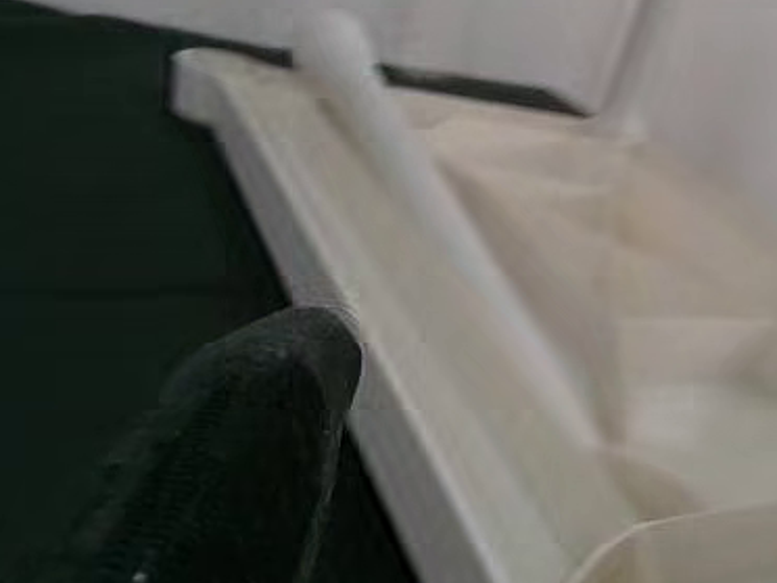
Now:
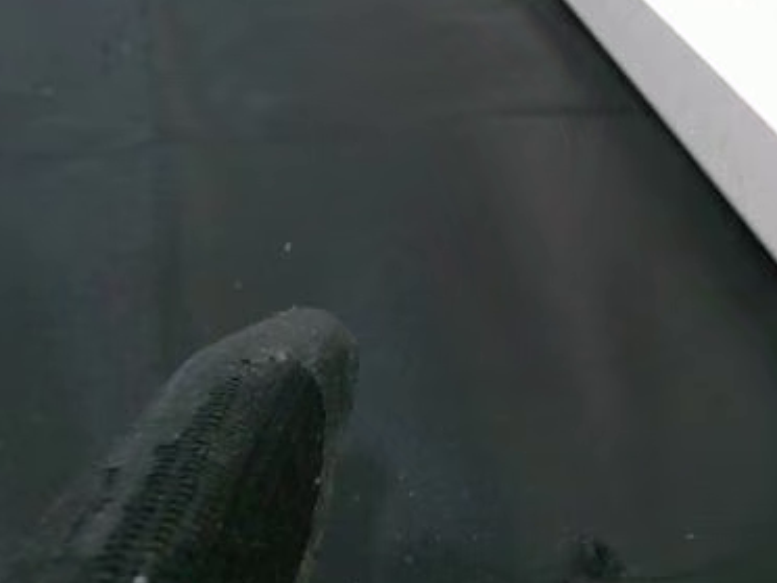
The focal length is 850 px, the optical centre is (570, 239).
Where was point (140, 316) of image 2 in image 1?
out of view
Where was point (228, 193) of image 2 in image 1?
out of view
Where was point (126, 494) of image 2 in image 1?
on the gripper
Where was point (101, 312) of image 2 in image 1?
out of view
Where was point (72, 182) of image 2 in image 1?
out of view
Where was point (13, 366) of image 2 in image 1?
out of view
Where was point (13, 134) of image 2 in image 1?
out of view
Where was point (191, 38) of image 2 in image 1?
out of view
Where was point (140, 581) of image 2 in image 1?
on the gripper
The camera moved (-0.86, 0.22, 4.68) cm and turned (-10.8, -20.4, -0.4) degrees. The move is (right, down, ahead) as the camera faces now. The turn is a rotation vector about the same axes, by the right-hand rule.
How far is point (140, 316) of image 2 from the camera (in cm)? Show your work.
Same point in image 1: out of view, so can't triangulate
Depth by eye ≈ 18.6 cm
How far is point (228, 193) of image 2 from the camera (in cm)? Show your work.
Same point in image 1: out of view, so can't triangulate
Depth by eye ≈ 22.7 cm
